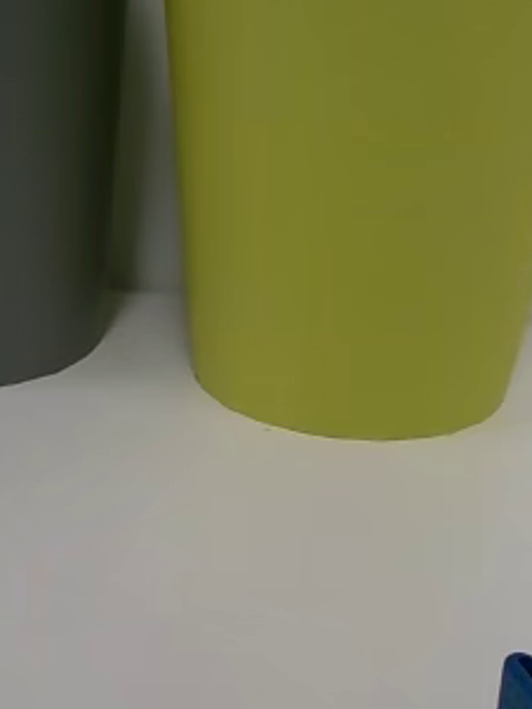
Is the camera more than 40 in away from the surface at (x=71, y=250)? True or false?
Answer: False
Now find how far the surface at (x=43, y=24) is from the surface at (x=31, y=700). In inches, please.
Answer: 10.5 in or so.
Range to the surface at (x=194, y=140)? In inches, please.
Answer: Estimated at 15.5 in.
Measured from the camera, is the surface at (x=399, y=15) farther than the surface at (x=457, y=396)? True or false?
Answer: False
